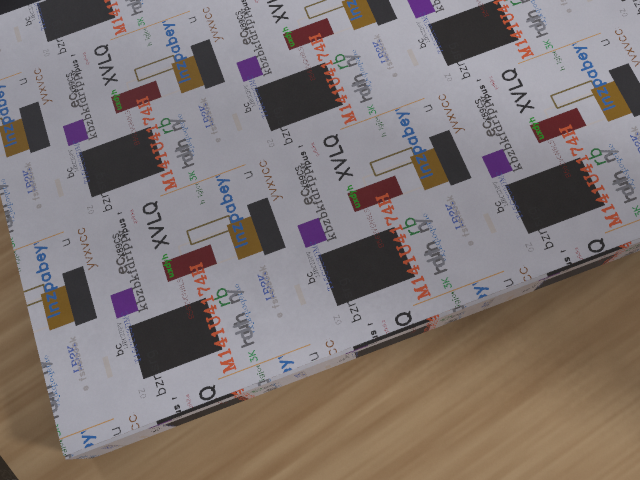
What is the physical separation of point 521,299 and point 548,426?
40 mm

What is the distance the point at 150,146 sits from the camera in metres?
0.227

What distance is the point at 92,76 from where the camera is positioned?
23.6 centimetres

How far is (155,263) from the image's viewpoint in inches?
8.50

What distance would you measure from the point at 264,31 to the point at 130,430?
0.439ft

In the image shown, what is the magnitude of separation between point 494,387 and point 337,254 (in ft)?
0.210

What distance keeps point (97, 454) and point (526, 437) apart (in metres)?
0.131

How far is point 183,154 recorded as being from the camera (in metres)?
0.226

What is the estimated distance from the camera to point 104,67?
0.777 feet

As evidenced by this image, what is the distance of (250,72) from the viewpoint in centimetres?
23.2

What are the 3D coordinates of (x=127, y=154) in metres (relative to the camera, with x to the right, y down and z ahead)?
(-0.062, -0.028, 0.227)

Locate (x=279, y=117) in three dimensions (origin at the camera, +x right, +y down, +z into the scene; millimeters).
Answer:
(-13, -39, 227)

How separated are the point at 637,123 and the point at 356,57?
90 mm

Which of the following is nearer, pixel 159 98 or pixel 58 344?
pixel 58 344

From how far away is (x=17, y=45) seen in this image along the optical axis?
24.2 centimetres

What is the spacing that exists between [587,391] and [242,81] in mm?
146

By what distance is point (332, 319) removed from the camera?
0.207 m

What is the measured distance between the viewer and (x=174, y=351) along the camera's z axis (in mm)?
208

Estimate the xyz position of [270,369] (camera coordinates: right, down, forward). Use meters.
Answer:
(-0.014, 0.038, 0.204)
